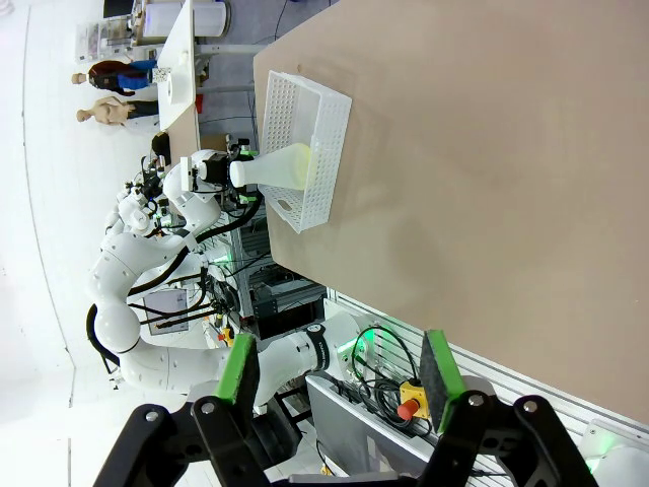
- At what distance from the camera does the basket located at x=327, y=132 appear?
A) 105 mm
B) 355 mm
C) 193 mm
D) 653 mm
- D
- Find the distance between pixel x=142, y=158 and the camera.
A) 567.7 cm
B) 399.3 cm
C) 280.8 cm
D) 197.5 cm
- B
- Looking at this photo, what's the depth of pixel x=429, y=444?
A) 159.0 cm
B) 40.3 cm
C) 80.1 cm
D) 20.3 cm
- C
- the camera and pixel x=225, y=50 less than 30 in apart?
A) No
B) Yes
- A
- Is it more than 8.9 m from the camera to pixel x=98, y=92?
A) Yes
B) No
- B
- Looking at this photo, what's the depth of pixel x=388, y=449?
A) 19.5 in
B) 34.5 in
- B
